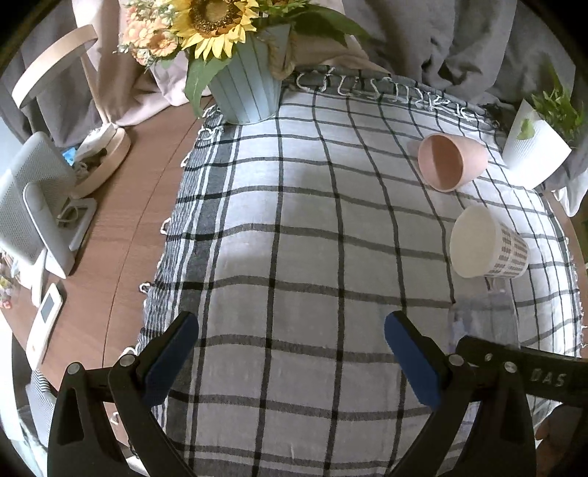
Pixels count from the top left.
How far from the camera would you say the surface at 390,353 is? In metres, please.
~0.165 m

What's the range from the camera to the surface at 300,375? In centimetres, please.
~16.3 cm

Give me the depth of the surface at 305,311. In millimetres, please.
~187 mm

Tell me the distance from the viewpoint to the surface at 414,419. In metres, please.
~0.134 m

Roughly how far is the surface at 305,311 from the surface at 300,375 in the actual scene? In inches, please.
~2.2 in

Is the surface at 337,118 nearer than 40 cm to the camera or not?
yes

